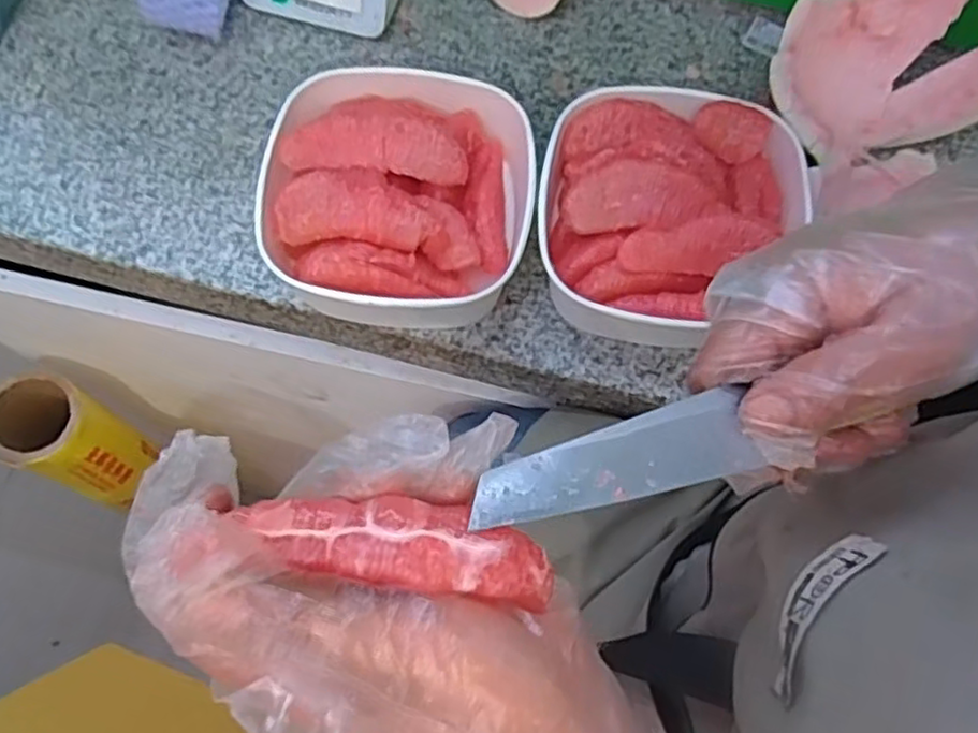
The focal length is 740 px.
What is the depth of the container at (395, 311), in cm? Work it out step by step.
Opposite edges: (254, 198), (536, 198)
Actual span ≈ 18.0 cm
Apparent span = 536 − 254 = 282 px
Depth = focal length × actual span ÷ apparent span = 740 × 18.0 ÷ 282 = 47.2 cm
